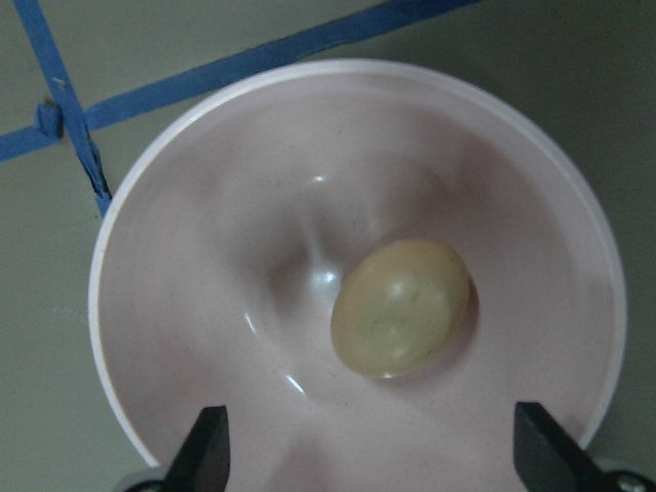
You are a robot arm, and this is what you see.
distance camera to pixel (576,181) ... 0.12 m
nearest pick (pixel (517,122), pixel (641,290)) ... pixel (517,122)
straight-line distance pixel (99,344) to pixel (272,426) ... 0.08 m
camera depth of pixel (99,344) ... 0.14 m
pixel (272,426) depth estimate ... 0.19 m
